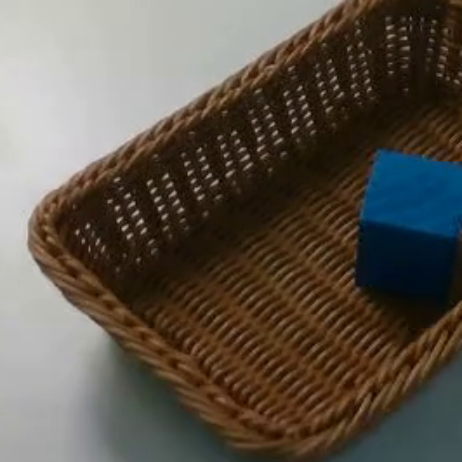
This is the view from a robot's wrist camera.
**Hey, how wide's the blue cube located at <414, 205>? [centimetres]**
4.8 cm

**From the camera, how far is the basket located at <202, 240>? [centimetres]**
57.1 cm

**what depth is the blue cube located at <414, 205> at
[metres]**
0.515 m

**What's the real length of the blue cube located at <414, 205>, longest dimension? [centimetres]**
7.0 cm

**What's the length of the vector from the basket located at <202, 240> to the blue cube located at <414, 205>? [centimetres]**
12.2 cm

